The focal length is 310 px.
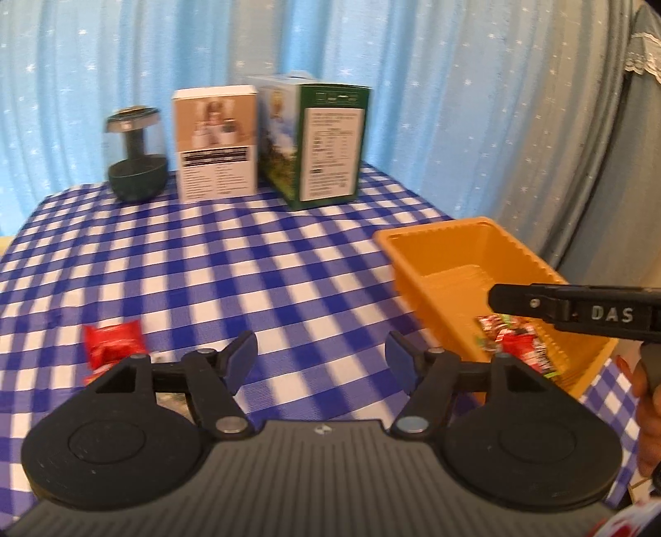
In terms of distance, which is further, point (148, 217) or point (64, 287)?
point (148, 217)

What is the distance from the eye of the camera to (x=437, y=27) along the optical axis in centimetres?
60.5

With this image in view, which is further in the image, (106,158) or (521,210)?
(521,210)

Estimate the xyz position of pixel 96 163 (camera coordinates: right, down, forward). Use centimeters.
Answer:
(-65.1, -28.0, 68.4)

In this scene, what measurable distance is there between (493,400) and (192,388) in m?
0.078

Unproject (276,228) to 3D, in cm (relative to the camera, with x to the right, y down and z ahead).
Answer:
(-6.7, -4.7, 44.5)

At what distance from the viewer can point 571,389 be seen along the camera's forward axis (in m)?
0.199

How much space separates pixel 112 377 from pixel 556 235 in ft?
4.678

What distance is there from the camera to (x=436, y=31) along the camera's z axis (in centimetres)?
61.3

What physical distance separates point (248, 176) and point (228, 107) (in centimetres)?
12.7

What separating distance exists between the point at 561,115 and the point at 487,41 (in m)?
0.450

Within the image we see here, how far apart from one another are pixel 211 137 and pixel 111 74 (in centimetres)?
45.9

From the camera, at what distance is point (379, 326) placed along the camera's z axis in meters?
0.321

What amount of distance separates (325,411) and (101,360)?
208 mm

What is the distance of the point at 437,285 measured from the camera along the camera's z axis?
1.255 feet

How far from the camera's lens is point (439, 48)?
2.098 feet

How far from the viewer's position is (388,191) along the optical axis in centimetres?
59.7

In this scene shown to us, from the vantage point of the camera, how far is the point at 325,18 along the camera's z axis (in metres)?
0.575

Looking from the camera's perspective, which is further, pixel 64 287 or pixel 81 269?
pixel 81 269

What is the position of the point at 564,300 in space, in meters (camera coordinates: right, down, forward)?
(0.122, 0.020, 0.119)

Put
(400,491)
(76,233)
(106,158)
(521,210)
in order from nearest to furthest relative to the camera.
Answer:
(400,491)
(76,233)
(106,158)
(521,210)

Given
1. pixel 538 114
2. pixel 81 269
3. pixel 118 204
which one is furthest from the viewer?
pixel 538 114

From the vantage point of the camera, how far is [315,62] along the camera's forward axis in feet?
2.128
